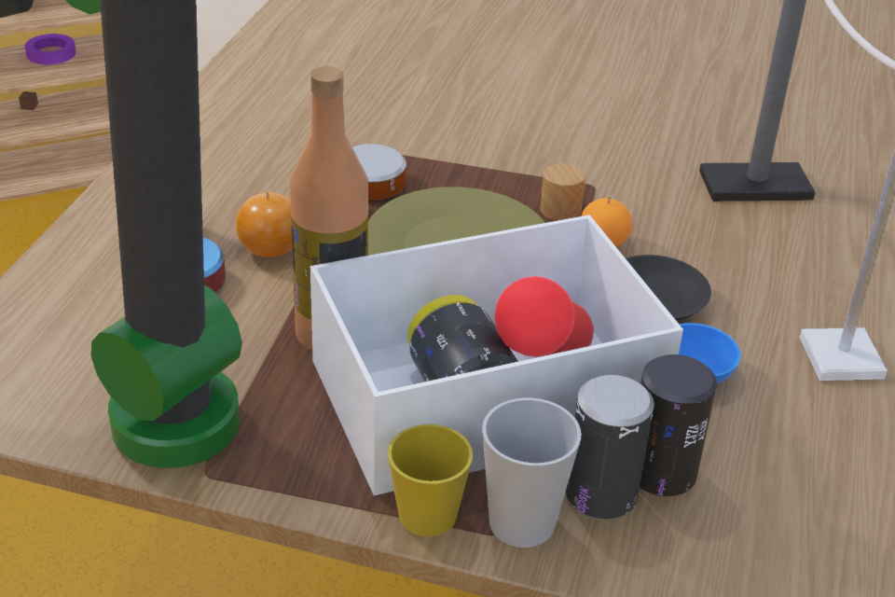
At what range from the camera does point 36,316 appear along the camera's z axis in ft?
4.545

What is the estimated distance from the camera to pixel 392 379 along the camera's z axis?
4.333 ft

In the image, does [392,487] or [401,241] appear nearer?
[392,487]

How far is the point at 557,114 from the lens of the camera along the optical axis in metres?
1.777

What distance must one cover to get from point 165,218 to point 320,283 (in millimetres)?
219

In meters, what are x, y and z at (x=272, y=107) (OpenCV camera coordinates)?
(-0.235, -0.256, 1.761)

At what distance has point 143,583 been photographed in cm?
224.1

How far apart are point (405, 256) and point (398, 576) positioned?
3.635 feet

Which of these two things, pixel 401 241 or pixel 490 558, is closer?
pixel 490 558

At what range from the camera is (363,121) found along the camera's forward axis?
1.740 meters

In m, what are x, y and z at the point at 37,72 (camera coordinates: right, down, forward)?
(-0.958, -0.528, 3.066)

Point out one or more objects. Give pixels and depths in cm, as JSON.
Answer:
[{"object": "bottle", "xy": [325, 196], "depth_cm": 124.0}, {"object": "cup", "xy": [524, 485], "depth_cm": 109.3}]

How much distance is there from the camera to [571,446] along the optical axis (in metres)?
1.126

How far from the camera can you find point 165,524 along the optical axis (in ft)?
7.709

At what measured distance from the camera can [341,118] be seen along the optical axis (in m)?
1.222

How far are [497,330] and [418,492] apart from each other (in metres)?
0.206

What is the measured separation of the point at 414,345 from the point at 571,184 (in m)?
0.359

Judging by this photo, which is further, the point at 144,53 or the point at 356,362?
the point at 356,362
